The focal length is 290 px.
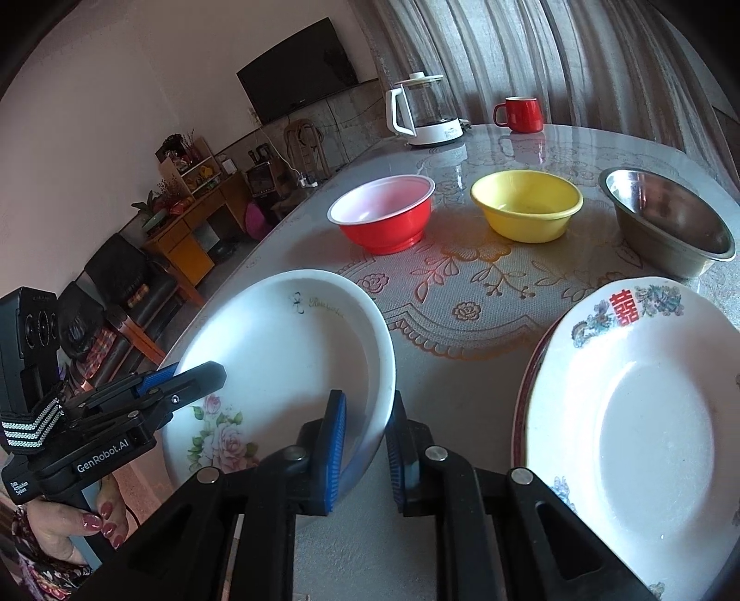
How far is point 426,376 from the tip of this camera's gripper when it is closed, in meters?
0.067

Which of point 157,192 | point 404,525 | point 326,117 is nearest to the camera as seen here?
point 404,525

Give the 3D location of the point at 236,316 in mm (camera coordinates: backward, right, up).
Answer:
(-179, -86, 4)

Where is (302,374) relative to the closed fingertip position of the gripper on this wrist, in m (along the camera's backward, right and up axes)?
(-0.024, -0.035, 0.008)

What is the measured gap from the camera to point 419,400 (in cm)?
17.3

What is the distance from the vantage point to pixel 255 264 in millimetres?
398

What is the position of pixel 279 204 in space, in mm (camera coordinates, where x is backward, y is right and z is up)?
(-2039, -668, 940)

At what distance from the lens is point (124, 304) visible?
185.6 cm

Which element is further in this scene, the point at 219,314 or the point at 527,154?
the point at 527,154

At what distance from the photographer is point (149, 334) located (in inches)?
78.66

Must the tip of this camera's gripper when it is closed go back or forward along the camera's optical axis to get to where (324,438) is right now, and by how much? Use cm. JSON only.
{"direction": "back", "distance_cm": 4.4}

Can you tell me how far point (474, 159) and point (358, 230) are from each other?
1.088ft

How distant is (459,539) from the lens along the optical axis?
4.6 cm

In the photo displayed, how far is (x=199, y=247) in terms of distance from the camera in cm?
232.0

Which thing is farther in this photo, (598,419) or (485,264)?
(485,264)

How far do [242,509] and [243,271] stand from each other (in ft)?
1.284

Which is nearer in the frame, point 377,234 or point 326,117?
point 377,234

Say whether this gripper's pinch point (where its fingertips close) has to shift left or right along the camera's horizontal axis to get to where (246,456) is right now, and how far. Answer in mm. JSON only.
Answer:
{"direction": "left", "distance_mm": 70}

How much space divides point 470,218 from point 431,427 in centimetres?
24.0

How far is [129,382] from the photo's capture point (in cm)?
15.1

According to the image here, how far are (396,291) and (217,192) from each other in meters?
2.850

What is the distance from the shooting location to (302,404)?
0.477ft

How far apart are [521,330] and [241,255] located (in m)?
2.813

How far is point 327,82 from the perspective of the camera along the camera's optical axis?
151.3 centimetres

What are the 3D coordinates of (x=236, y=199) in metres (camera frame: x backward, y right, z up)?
(-2.518, -1.312, 1.271)

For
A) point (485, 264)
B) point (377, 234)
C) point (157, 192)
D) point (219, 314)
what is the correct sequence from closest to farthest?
point (219, 314) → point (485, 264) → point (377, 234) → point (157, 192)
